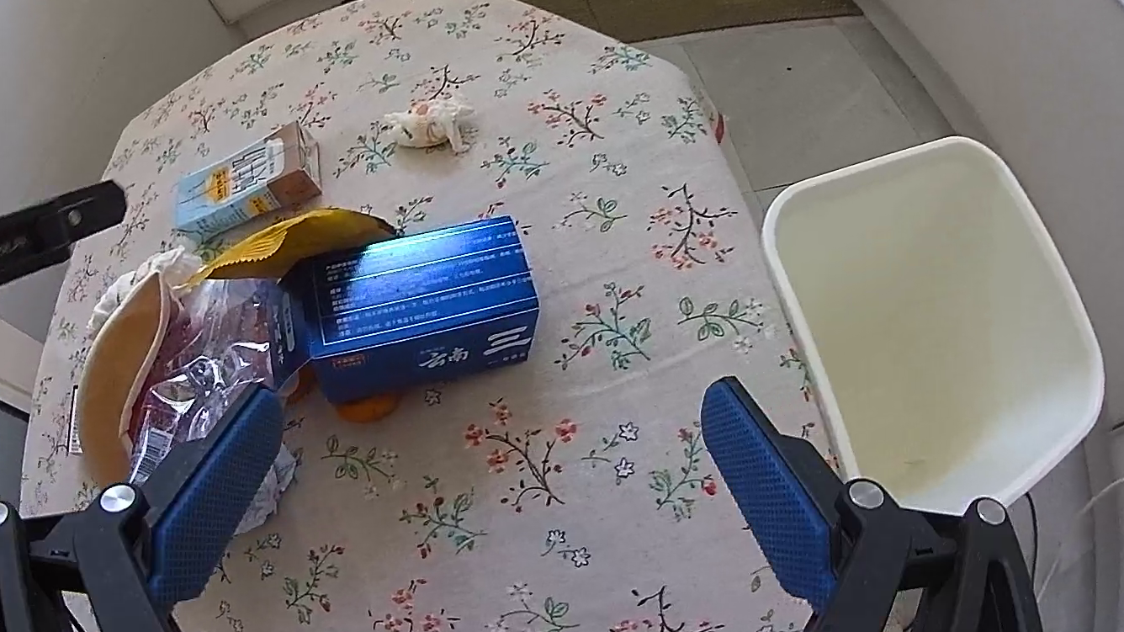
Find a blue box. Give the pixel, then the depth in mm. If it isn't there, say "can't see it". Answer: (419, 310), 227 millimetres
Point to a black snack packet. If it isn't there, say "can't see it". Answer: can't see it
